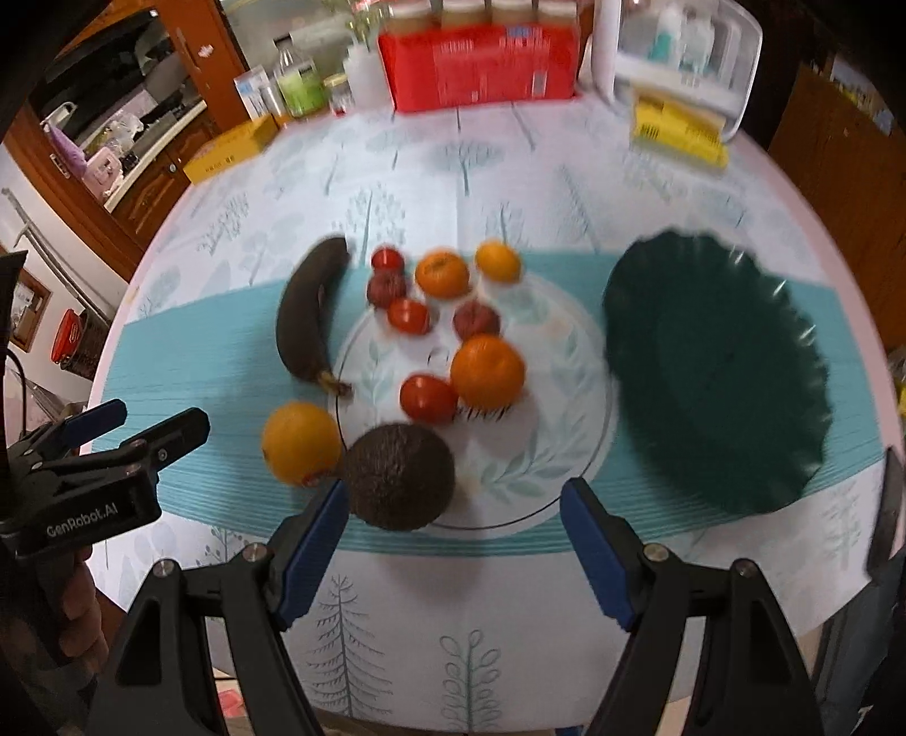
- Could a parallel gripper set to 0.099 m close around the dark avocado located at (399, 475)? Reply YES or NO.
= YES
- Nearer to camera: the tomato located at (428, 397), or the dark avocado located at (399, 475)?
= dark avocado
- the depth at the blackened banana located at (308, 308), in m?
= 0.242
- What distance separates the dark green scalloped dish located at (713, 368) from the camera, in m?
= 0.208
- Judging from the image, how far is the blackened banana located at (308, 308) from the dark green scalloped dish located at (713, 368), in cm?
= 31.2
